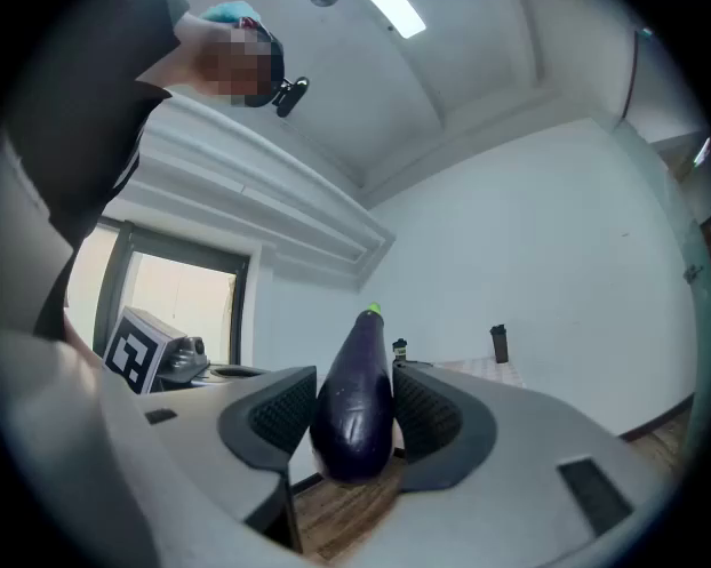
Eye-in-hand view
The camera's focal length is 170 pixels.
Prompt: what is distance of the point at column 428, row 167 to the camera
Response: 171.5 cm

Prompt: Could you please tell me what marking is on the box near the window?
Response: It has a black and white square marker pattern on its side.

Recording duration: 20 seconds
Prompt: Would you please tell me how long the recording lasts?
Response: The recording lasts 20 seconds.

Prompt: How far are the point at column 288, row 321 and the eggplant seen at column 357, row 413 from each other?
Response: 121.8 cm

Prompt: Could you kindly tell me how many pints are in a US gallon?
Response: Eight pints

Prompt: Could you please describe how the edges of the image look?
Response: The corners are dark and the view is curved, as with a fisheye lens.

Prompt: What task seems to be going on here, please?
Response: Gripping an eggplant

